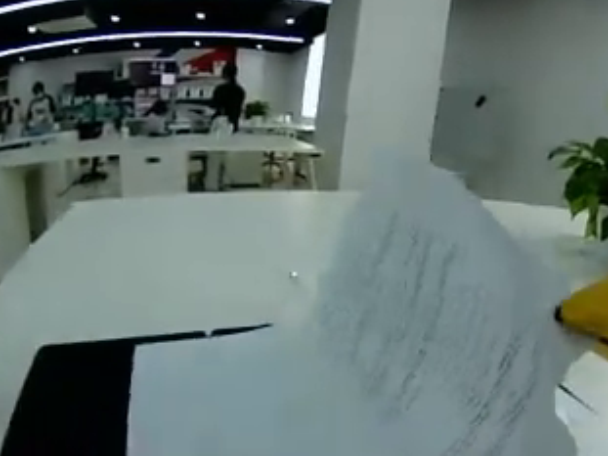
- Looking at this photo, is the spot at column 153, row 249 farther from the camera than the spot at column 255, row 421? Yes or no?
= Yes.
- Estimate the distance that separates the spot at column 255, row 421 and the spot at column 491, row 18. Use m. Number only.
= 3.95
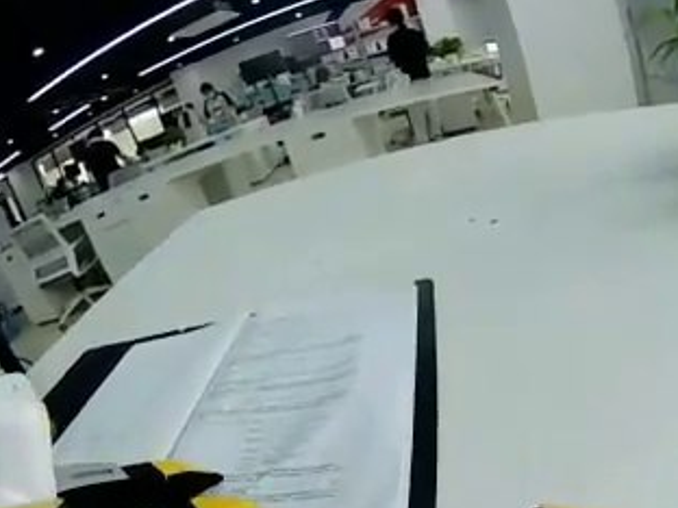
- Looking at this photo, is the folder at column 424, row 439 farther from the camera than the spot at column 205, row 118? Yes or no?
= No.
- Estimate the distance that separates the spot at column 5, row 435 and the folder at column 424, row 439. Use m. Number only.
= 0.24
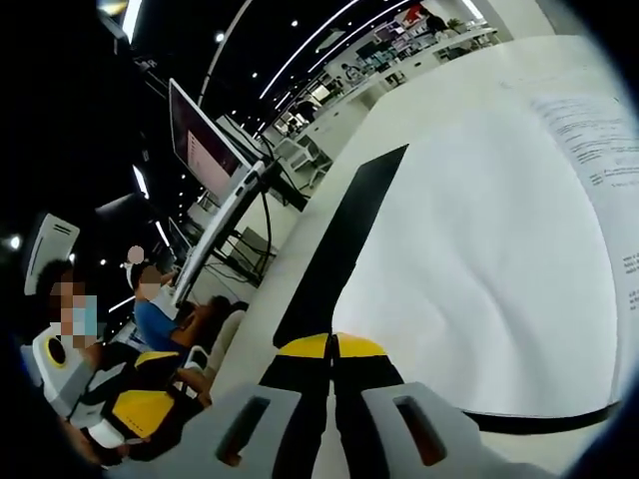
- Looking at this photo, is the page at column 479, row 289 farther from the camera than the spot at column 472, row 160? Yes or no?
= No.
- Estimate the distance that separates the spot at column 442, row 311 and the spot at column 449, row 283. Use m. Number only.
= 0.02
